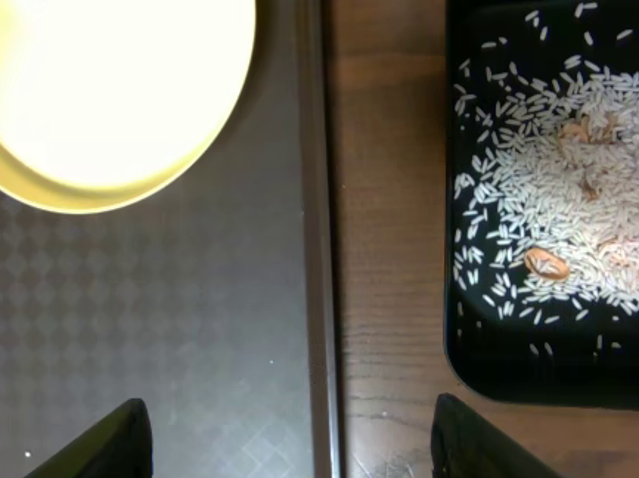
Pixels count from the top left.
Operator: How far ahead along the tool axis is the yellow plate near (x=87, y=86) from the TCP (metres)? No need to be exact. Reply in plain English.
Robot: Along the gripper's pointing direction, the yellow plate near (x=87, y=86) lies ahead of the fingertips by 0.20 metres.
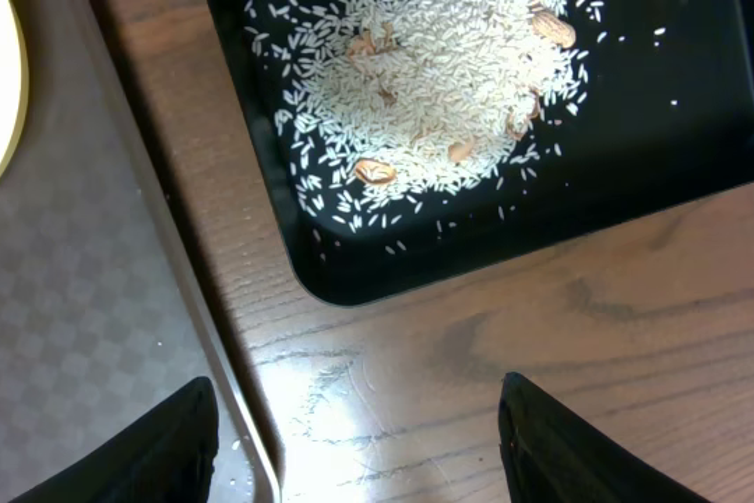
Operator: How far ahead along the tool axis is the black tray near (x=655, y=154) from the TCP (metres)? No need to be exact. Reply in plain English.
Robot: Along the gripper's pointing direction, the black tray near (x=655, y=154) lies ahead of the fingertips by 0.17 metres.
